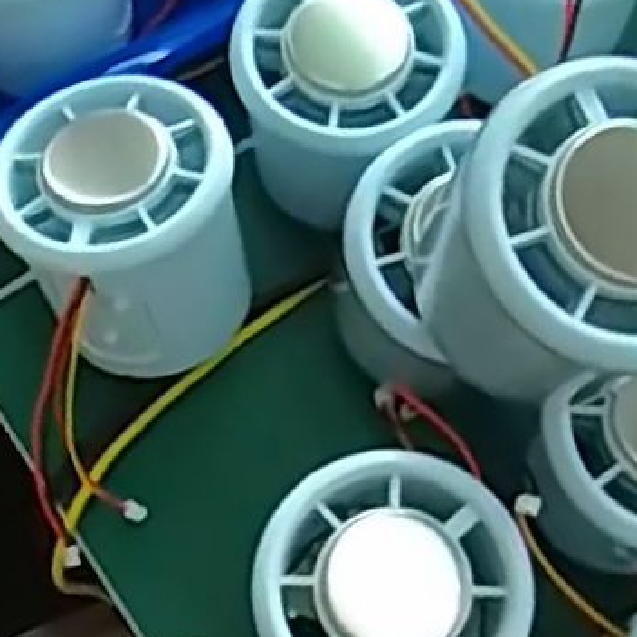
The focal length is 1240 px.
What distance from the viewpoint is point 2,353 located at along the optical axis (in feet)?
1.137

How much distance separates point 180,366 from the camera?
1.040 ft

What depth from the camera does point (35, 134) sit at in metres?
0.295

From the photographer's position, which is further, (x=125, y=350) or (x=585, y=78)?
(x=125, y=350)

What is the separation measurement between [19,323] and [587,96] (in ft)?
0.600

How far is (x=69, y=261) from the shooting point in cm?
27.4

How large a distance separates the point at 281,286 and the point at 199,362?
0.033 metres

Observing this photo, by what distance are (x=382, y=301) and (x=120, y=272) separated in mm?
59

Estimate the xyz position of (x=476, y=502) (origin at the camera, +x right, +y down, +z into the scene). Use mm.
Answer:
(34, 39, 263)

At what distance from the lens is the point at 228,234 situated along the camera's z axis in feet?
0.973

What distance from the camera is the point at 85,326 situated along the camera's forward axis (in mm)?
295

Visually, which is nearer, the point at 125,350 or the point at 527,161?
the point at 527,161

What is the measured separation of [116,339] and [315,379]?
6.9 cm

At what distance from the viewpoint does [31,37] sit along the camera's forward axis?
0.334m

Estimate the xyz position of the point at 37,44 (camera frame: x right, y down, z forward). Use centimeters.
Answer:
(-7.6, -7.4, 33.7)

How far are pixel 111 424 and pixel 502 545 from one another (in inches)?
4.40

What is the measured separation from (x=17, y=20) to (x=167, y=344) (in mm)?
94

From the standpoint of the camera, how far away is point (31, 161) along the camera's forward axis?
11.55 inches

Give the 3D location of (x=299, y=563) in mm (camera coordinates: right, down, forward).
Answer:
(-4, 52, 261)

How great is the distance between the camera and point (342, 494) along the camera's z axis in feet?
0.864
